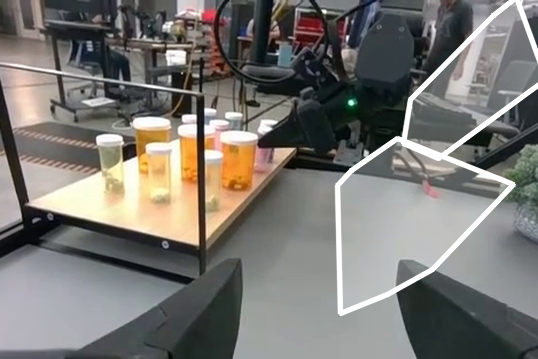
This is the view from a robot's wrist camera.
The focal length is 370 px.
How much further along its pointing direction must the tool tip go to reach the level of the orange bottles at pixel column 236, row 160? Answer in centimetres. 34.7 cm
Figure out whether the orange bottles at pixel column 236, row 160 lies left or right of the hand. left
